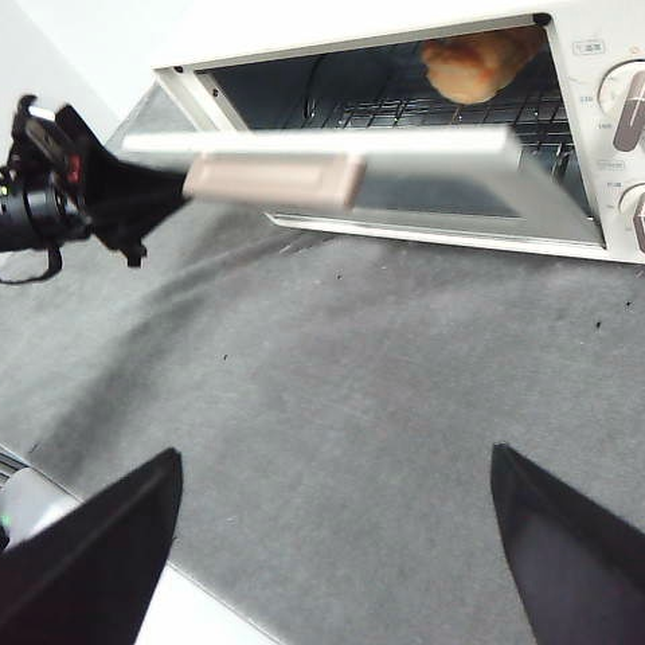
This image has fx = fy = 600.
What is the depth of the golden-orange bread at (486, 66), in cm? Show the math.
Actual size ≈ 5.9 cm
Edges: (427, 75), (528, 60)
Size in the image = √((528 − 427)² + (75 − 60)²) = 102 px
Distance from the camera = focal length × actual size / size in the image = 600 × 5.9 / 102 = 34.7 cm
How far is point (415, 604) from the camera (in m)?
0.34
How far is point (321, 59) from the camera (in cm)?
52.8
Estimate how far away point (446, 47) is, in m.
0.36
